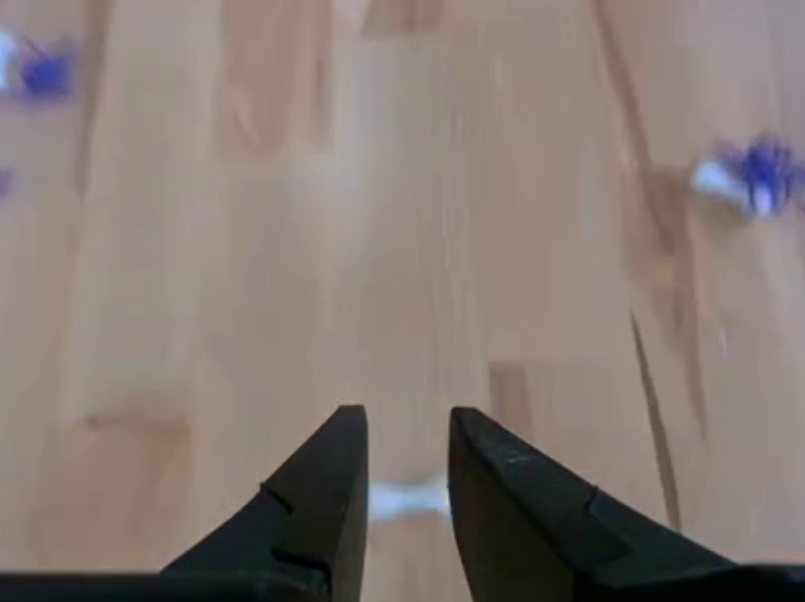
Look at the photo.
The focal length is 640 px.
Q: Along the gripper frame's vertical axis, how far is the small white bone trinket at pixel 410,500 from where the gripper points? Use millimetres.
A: down 49 mm
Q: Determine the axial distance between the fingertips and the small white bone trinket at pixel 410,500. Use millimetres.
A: 53 mm
